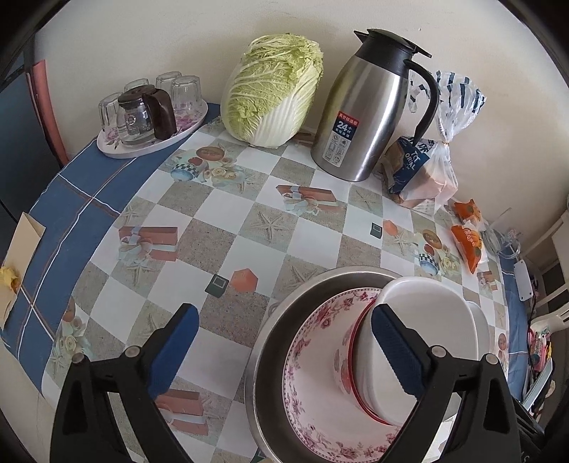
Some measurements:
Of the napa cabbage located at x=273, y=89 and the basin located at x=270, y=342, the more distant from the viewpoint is the napa cabbage.
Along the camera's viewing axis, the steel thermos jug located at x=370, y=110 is 0.262 m out.
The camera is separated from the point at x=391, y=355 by 0.086 m.
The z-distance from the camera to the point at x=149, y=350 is 0.069 m.
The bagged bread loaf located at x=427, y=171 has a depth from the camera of 0.283 m.
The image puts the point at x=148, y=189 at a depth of 0.285 m.
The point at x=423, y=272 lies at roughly 0.299 m from the camera.
